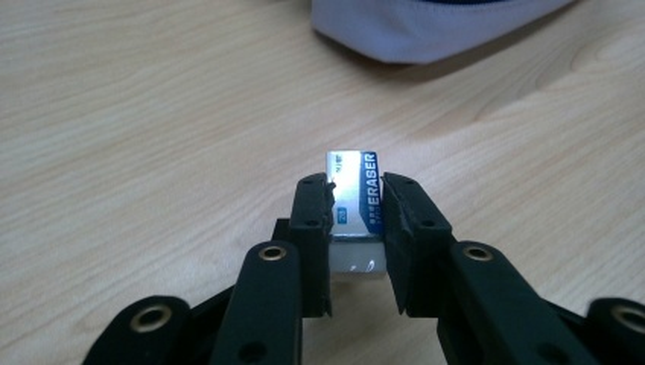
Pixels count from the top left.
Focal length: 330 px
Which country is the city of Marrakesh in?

Morocco

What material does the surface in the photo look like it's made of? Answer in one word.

Wood

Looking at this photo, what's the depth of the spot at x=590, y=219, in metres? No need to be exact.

~0.13m.

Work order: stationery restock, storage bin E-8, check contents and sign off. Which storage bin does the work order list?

Bin E-8

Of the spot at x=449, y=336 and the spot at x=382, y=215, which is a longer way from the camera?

The spot at x=382, y=215.

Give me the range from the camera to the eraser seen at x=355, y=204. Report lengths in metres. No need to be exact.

~0.10m.

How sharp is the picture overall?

The picture is a little soft and grainy, though the main shapes are still easy to make out.

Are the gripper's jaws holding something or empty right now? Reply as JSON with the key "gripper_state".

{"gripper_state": "holding something"}

